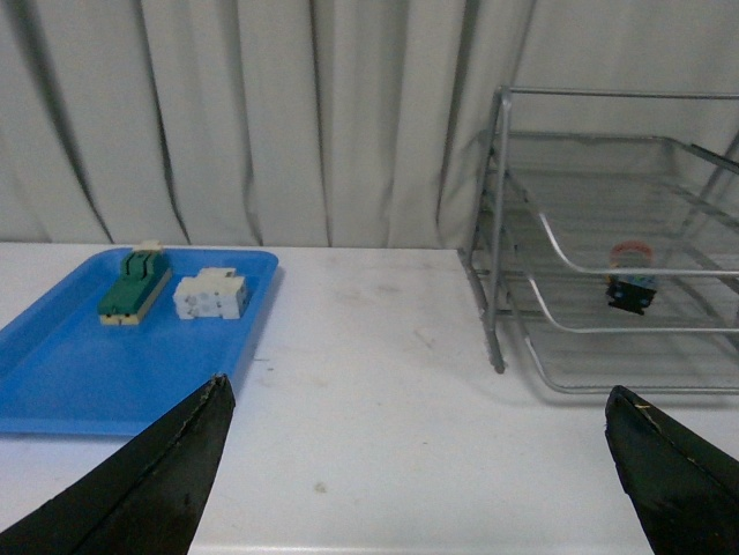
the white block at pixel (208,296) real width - 85 millimetres.
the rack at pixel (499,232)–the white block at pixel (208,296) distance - 353 millimetres.
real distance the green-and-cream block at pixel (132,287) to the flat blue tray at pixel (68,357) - 111 millimetres.
